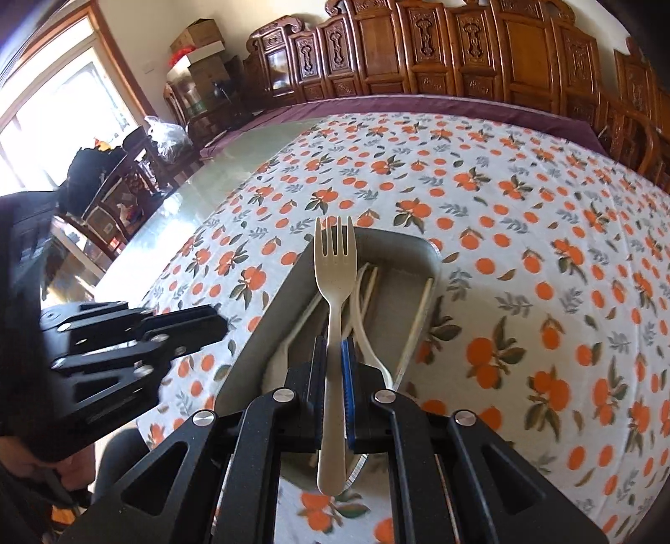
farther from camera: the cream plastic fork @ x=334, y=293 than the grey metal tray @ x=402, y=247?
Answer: nope
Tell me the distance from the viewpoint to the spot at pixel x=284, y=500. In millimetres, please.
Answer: 158 mm
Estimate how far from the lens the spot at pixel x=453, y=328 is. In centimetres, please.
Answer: 20.9 cm
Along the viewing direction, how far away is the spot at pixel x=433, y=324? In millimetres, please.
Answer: 218 mm
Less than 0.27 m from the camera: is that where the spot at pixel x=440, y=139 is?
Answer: nope
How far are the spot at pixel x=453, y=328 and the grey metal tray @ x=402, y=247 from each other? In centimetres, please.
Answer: 8.7 cm
